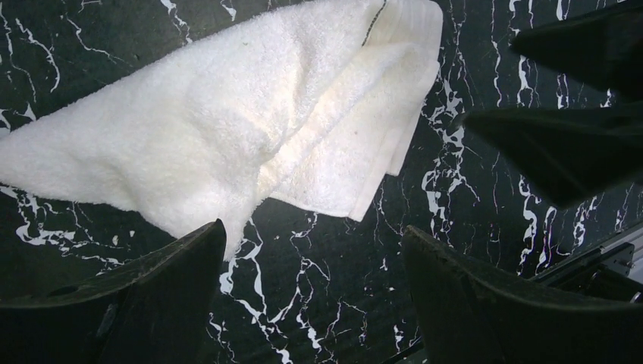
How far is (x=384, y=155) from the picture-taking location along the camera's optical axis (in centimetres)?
28.9

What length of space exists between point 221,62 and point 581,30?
22.9 centimetres

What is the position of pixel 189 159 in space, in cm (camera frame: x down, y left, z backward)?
(-1.6, 7.8, -20.3)

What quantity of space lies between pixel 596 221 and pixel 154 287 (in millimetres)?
607

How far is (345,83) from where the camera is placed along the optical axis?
23.3cm

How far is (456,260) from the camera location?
0.094m

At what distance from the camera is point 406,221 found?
337 millimetres

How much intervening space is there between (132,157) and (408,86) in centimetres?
20.9

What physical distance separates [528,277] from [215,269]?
475mm

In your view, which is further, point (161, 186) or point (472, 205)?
point (472, 205)

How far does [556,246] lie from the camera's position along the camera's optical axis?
0.459 metres

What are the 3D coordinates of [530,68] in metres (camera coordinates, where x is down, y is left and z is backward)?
(-0.124, -0.228, -0.344)

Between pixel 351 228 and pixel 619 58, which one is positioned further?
pixel 351 228

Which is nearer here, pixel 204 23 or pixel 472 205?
pixel 204 23

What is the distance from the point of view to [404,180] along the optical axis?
321 millimetres

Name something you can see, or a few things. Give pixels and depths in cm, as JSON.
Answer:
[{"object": "towel", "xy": [227, 129], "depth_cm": 20.3}]

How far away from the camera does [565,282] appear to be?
0.479 meters

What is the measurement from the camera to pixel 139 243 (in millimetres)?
242
